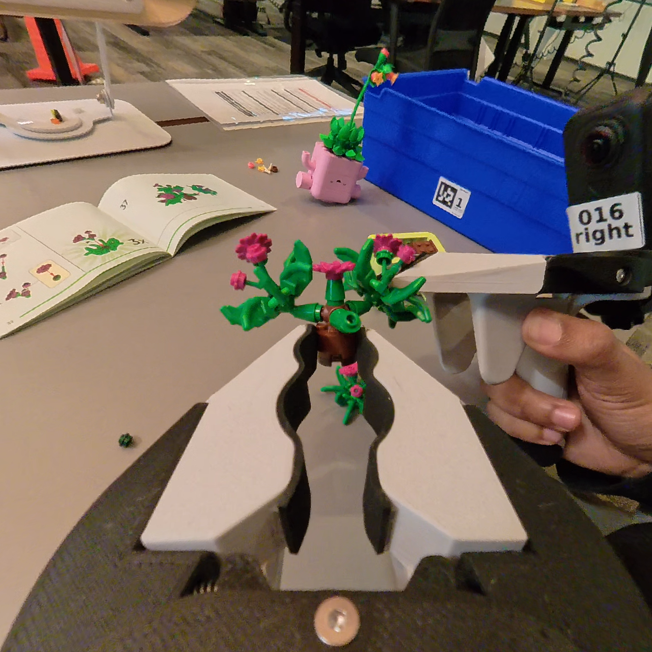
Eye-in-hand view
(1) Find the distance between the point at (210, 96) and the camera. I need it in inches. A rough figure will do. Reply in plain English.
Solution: From where the picture was taken, the point at (210, 96) is about 26 inches away.
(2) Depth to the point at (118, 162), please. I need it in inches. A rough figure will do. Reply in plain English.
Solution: The z-distance from the camera to the point at (118, 162) is 18 inches.
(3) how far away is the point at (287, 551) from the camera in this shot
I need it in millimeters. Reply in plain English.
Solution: From the lens, the point at (287, 551) is about 177 millimeters away.
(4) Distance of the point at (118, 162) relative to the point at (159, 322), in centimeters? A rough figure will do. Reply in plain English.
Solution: The point at (159, 322) and the point at (118, 162) are 27 centimeters apart.
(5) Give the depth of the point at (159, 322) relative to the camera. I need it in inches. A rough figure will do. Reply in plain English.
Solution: In camera coordinates, the point at (159, 322) has a depth of 11 inches.
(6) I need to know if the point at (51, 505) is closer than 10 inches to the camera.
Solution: yes
